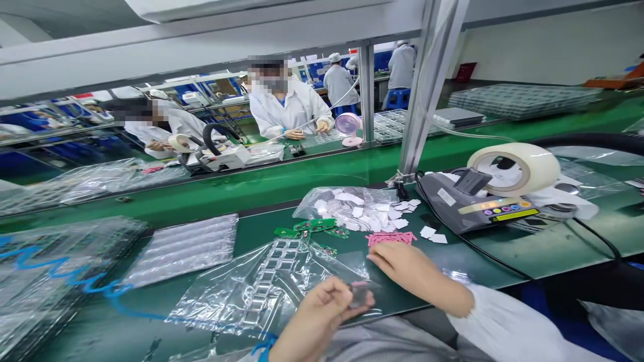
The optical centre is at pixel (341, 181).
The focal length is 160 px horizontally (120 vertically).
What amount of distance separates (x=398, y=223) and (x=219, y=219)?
1.734 ft

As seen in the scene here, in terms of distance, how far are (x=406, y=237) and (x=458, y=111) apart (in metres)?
1.01

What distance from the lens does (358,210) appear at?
44.6 cm

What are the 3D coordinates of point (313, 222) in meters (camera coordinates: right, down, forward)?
(-0.078, 0.154, 0.448)

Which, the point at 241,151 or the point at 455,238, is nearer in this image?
the point at 455,238

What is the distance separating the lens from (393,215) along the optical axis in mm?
432

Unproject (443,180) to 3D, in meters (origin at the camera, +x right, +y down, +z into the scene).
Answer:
(0.236, -0.003, 0.369)

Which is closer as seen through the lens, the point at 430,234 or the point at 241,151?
the point at 430,234

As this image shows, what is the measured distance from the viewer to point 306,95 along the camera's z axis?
969mm

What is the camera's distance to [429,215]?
436mm

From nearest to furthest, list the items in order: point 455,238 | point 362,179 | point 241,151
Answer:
point 455,238, point 241,151, point 362,179

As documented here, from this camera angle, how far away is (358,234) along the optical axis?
0.41m

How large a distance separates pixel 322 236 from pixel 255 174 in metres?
0.64

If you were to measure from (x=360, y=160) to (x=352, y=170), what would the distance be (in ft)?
0.34

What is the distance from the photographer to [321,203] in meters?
0.50

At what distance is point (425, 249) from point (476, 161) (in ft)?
0.91

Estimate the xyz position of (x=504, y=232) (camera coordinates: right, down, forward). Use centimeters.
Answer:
(38.6, 16.2, 37.7)

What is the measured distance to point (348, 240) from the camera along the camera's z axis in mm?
405

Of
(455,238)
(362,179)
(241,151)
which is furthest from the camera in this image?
(362,179)

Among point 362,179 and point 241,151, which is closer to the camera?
point 241,151

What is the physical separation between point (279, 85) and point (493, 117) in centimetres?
124.2

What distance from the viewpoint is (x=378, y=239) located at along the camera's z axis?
384 mm

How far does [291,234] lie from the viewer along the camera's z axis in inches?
17.11
